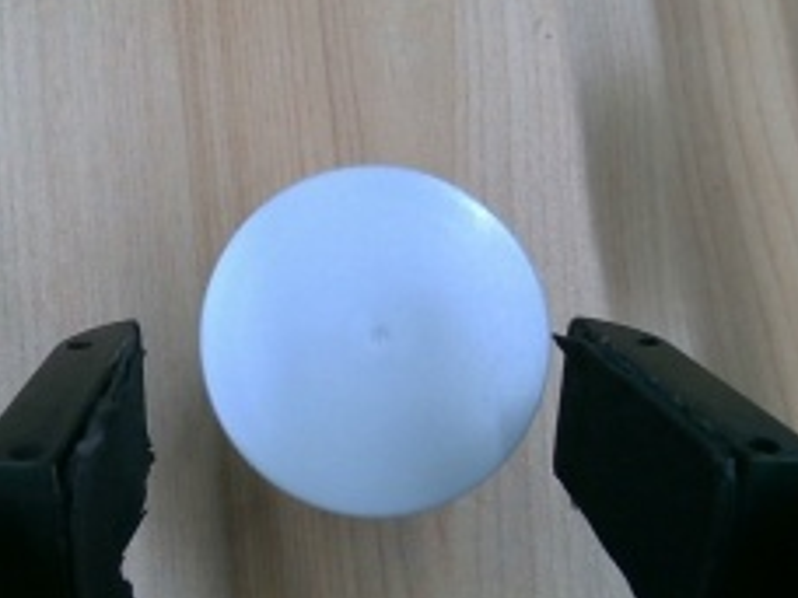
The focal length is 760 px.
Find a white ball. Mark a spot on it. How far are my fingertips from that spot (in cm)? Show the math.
Where the fingertips would meet: at (349, 362), depth ≈ 11.2 cm
White ball: at (376, 309), depth ≈ 8.8 cm
Ahead = object depth − fingertip depth = 8.8 − 11.2 = -2.4 cm
Right of the fingertips ≈ 0.1 cm
Down from the fingertips ≈ -0.8 cm
Straight-line distance = √(ahead² + right² + down²) = √((-2.4)² + 0.1² + (-0.8)²) = 2.5 cm
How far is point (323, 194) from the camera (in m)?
0.088
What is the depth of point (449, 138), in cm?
14.5
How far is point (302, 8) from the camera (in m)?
0.146
